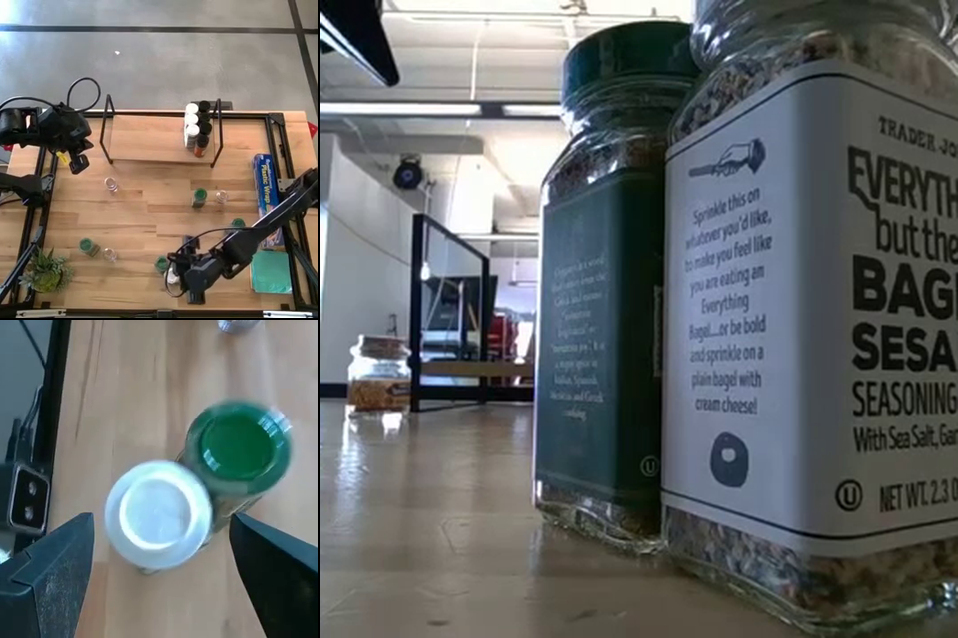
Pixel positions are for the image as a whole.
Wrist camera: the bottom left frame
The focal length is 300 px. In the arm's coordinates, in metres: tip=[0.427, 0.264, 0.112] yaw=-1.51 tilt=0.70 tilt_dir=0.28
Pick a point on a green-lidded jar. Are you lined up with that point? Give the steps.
Green-lidded jar: pixel (241, 454)
Going straight down, the gripper lands at: (167, 530)
Offset right in the picture: about 0.032 m
Offset up in the picture: about 0.031 m
Picture right, in the arm's axes = (cos(yaw), sin(yaw)) = (cos(-1.51), sin(-1.51)) = (0.061, -0.998)
Picture up, in the arm's axes = (-sin(yaw), cos(yaw)) = (0.998, 0.061)
Move = offset right * picture right + offset up * picture up = 0.032 * (0.061, -0.998) + 0.031 * (0.998, 0.061) = (0.033, -0.030) m
Target = tip + move = (0.427, 0.264) + (0.033, -0.030) = (0.460, 0.234) m
Distance to move = sqrt(0.033^2 + (-0.030)^2) = 0.045 m
Lined up (within 0.02 m)? 0.045 >= 0.02, so no
